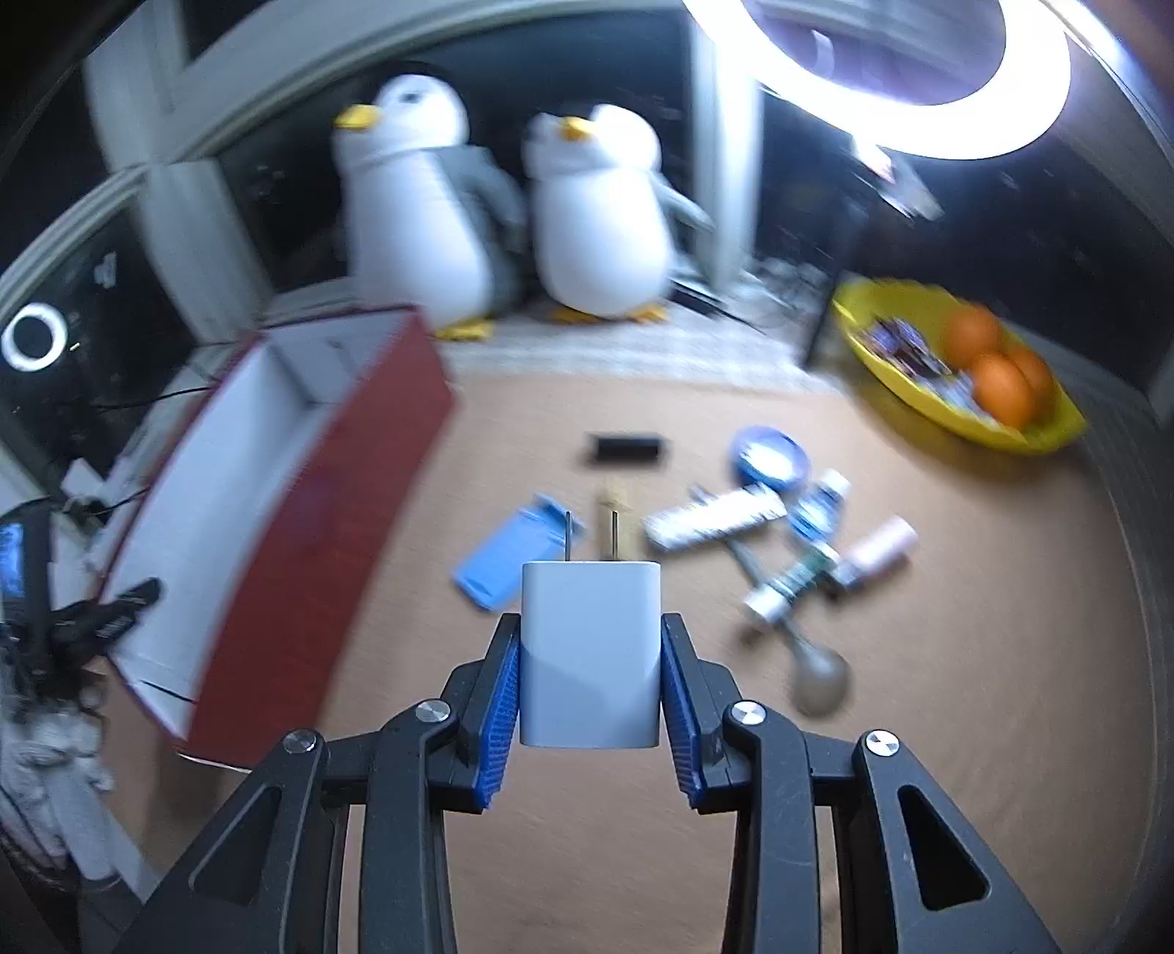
Measured horizontally, which side edge of the photo is a longer distance from the yellow bowl at pixel x=881, y=346: right or left?
left
If this image were rotated a full 360 degrees, on which side of the pink tube at pixel x=881, y=551 would the white plug charger be, right or left?
left
If the white plug charger and the black block at pixel x=626, y=448 were towed in a line straight toward the camera, would the white plug charger be in front?
yes
Would you be wrong to say the yellow bowl at pixel x=881, y=346 is in neither the centre nor the right of the picture?
yes
Turn the picture a quarter turn counterclockwise: would the pink tube at pixel x=881, y=551 be below or above the white plug charger?
above
